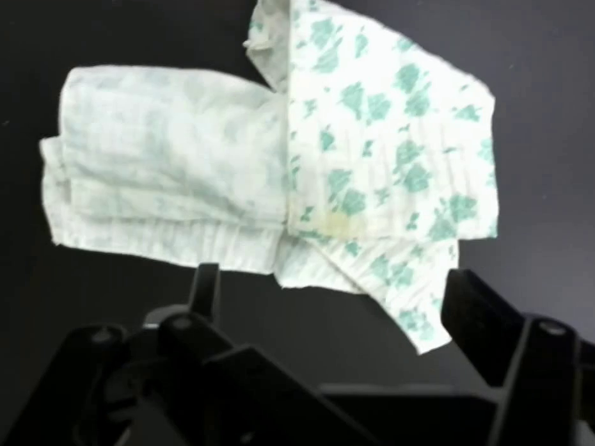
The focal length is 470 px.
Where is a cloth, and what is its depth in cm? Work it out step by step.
Pixel: (314, 181)
Edges: (65, 84), (497, 214)
Apparent size = √((497 - 65)² + (214 - 84)²) = 451 px
True size ≈ 24.1 cm
Distance = focal length · true size / apparent size = 470 · 24.1 / 451 = 25.1 cm
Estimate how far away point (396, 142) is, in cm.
25.1
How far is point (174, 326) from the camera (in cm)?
11.5
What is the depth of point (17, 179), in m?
0.284
